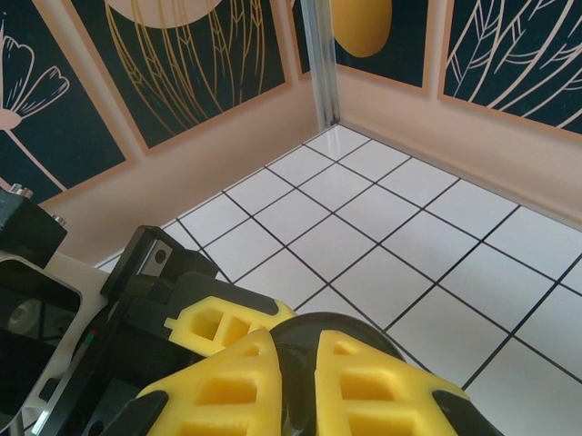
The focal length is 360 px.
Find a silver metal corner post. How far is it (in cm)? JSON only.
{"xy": [322, 58], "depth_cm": 74.5}
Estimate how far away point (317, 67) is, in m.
0.76
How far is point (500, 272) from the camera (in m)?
0.46
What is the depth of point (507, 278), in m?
0.45
